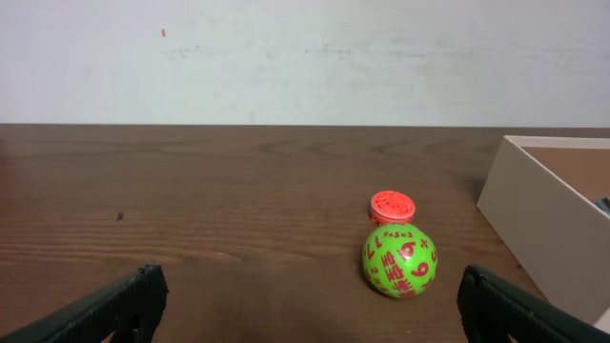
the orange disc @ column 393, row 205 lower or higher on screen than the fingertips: Higher.
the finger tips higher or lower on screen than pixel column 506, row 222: Lower.
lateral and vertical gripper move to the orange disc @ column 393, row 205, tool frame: Right by 10.2 centimetres; down by 12.5 centimetres.
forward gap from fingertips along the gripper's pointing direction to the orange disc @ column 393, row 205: 24.2 centimetres.
